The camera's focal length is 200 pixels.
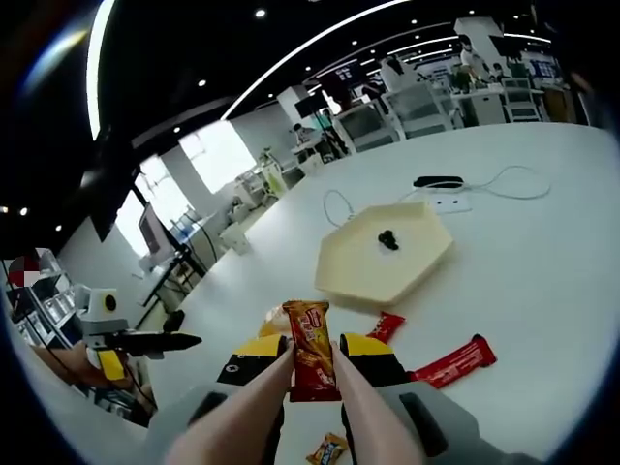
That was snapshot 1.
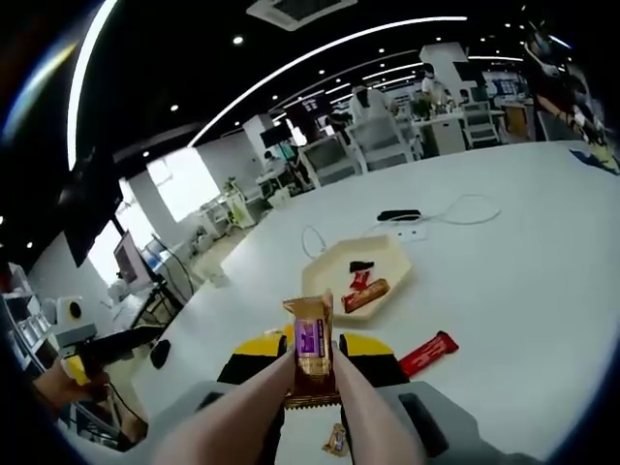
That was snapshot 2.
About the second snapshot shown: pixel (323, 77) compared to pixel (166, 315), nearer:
pixel (166, 315)
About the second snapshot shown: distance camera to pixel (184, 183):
437.2 cm
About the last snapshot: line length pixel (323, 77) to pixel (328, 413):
614.2 cm
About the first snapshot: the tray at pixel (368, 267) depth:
29.1 cm
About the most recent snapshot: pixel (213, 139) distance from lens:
503.9 cm
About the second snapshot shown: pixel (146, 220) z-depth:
344.9 cm
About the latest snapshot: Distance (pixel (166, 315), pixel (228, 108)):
406.7 cm
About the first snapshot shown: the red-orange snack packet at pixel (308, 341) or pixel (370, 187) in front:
the red-orange snack packet at pixel (308, 341)
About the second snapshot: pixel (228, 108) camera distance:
341.2 cm
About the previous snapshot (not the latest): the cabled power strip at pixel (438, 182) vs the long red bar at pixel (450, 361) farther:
the cabled power strip
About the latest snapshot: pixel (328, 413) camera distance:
18.3 cm
